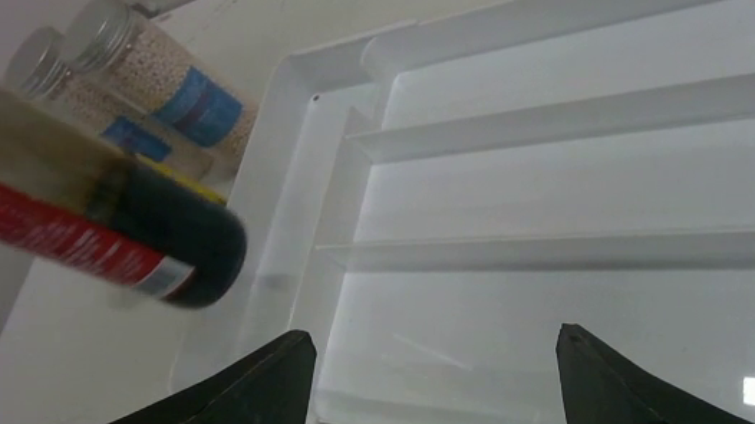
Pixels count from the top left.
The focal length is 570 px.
Gripper aimed at the white divided tray near (x=468, y=183), within 2 inches?
no
Quick check: fingertips to the white divided tray near (x=468, y=183), along the approach axis, how far? (Unit: inches)
7.3
How far does the arm still need to advance before the fingertips are even with the white-lidded jar near (x=38, y=74)? (Unit: inches)
11.1
Do we move right or left to line up with the white-lidded jar near (x=38, y=74)?
left
